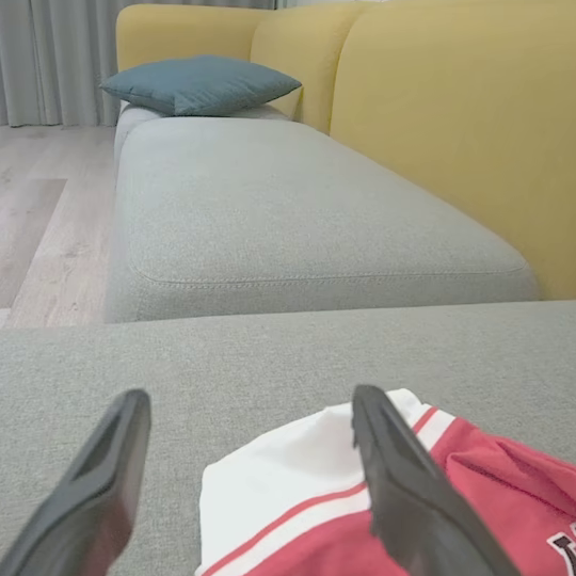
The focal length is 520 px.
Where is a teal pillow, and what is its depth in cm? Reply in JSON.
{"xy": [207, 86], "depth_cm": 153.4}
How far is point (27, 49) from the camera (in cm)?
311.6
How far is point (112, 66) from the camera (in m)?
3.246
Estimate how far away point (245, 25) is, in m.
2.475
